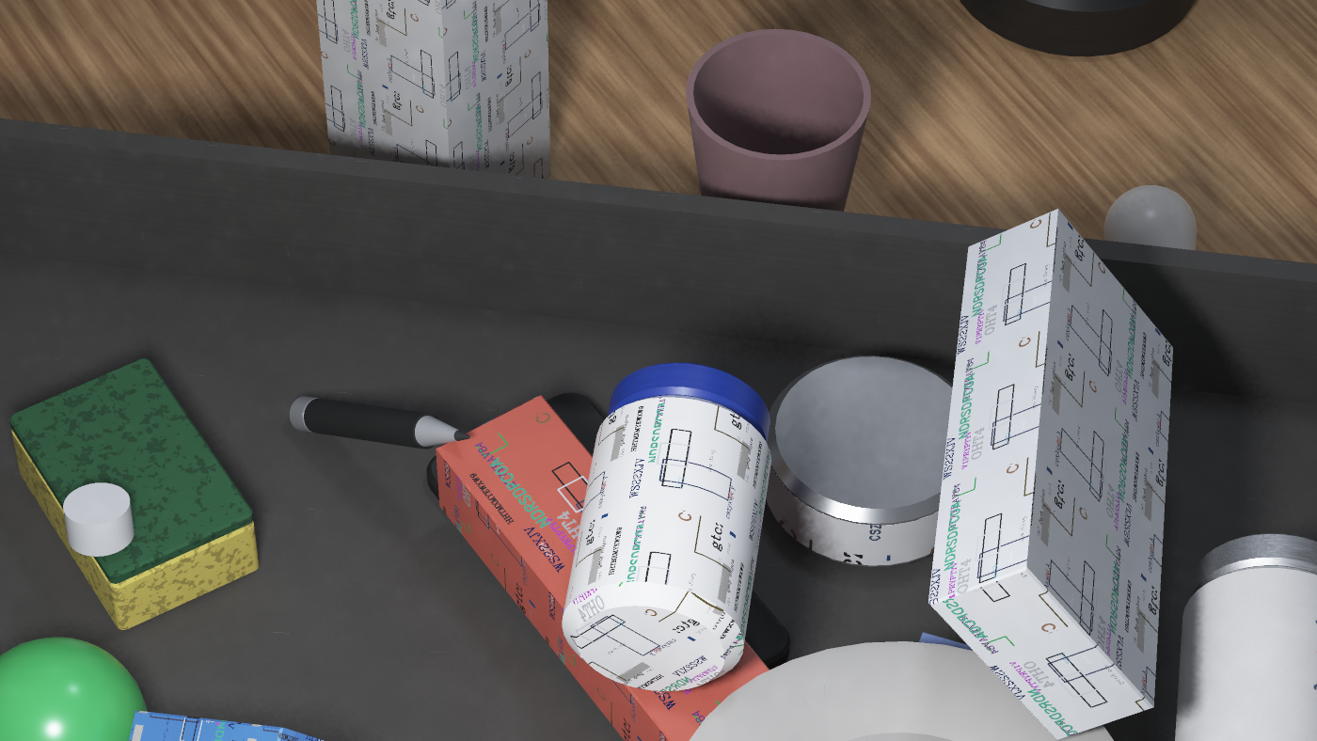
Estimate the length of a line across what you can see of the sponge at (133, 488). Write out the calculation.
True size ≈ 9.8 cm
Edge pixels: (70, 389), (200, 594)
Apparent size = √((200 - 70)² + (594 - 389)²) = 243 px
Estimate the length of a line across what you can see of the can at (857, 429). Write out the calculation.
True size ≈ 8.6 cm
Edge pixels: (842, 563), (866, 355)
Apparent size = √((866 - 842)² + (563 - 355)²) = 209 px
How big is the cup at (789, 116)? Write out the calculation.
True size ≈ 7.4 cm
Edge pixels: (688, 106), (864, 125)
Apparent size = √((864 - 688)² + (125 - 106)²) = 177 px
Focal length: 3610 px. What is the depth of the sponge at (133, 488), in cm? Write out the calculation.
Distance = focal length · true size / apparent size = 3610 · 9.8 / 243 = 145.6 cm
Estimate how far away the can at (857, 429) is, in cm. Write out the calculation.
Distance = focal length · true size / apparent size = 3610 · 8.6 / 209 = 148.5 cm
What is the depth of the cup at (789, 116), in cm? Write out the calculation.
Distance = focal length · true size / apparent size = 3610 · 7.4 / 177 = 150.9 cm
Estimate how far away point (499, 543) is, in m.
1.362
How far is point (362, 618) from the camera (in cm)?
138.5
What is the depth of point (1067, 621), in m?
1.231
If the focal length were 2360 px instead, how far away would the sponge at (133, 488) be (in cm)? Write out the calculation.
Distance = focal length · true size / apparent size = 2360 · 9.8 / 243 = 95.2 cm
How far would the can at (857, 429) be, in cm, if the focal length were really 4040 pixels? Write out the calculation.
Distance = focal length · true size / apparent size = 4040 · 8.6 / 209 = 166.2 cm
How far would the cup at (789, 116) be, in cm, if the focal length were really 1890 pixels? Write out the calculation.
Distance = focal length · true size / apparent size = 1890 · 7.4 / 177 = 79.0 cm
